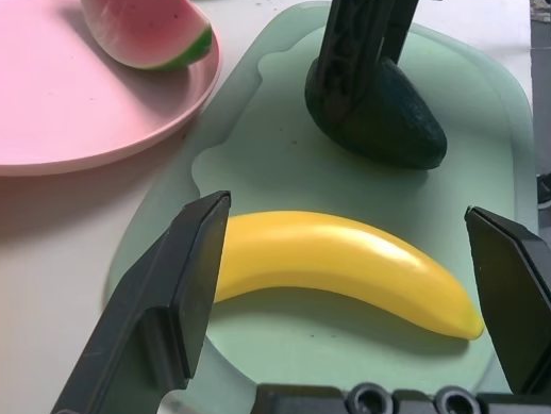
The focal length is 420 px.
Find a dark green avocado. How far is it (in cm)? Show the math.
Pixel: (388, 127)
Opposite edges: (356, 153), (398, 70)
Span in the image = √((398 - 356)² + (153 - 70)²) = 93 px
True span ≈ 5.4 cm
Depth = focal length · true span / span in the image = 420 · 5.4 / 93 = 24.4 cm
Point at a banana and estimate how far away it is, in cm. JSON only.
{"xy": [300, 249], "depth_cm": 18.9}
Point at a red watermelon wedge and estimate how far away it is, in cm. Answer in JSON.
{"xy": [149, 28], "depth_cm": 24.7}
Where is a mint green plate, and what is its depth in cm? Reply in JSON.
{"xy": [255, 145], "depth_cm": 25.9}
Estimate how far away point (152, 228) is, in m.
0.21
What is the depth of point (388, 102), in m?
0.23
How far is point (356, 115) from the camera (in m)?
0.23
